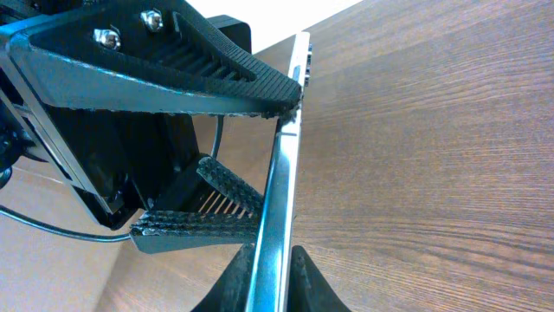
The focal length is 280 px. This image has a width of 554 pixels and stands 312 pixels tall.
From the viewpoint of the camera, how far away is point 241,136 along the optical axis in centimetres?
57.6

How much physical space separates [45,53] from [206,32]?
0.049 metres

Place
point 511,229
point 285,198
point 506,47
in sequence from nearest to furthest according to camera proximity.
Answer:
point 285,198 → point 511,229 → point 506,47

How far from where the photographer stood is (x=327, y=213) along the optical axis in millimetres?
353

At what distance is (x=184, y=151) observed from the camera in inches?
6.54

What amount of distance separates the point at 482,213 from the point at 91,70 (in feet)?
0.967

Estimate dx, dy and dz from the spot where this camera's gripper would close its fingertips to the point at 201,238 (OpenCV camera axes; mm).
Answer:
(-36, 6, 43)

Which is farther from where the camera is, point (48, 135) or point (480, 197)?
point (480, 197)

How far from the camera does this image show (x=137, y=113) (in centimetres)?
12.9

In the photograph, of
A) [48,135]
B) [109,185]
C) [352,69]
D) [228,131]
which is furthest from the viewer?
[228,131]

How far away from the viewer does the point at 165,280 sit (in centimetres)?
53.8

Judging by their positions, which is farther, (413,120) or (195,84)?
(413,120)

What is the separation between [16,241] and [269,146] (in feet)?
2.036

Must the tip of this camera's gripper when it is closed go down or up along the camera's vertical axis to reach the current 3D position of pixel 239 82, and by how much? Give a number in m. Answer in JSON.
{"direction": "up", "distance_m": 0.058}

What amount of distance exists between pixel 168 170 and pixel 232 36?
0.301ft

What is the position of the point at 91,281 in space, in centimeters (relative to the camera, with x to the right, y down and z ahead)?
(-46.8, 32.0, 71.0)

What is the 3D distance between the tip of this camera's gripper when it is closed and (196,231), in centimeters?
5.9

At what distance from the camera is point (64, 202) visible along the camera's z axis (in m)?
0.690

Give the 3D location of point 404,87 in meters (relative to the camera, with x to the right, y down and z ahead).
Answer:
(0.166, -0.086, 0.357)

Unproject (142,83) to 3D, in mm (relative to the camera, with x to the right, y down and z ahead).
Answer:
(-38, -21, 80)

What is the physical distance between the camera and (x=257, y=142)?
527 millimetres

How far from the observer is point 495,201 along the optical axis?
0.240 meters

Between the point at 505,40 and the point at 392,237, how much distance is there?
240 millimetres

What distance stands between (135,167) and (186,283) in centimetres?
42.3

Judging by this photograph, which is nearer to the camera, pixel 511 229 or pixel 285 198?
pixel 285 198

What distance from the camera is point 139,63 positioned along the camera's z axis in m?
0.082

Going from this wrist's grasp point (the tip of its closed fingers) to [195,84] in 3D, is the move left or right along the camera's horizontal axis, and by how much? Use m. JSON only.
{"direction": "left", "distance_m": 0.024}
